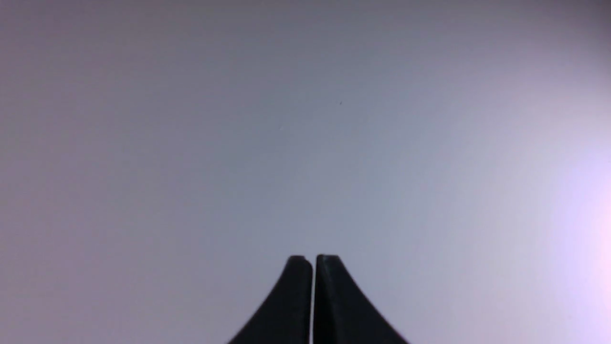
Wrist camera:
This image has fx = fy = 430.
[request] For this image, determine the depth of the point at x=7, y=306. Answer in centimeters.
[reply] Close to 30.7 centimeters.
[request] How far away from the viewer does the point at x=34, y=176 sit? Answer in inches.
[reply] Approximately 13.2 inches.
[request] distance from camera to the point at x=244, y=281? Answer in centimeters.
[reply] It's roughly 32.3 centimeters from the lens.
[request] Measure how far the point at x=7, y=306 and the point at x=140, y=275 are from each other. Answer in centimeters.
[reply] It's about 9.3 centimeters.
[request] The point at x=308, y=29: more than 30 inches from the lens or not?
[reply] No
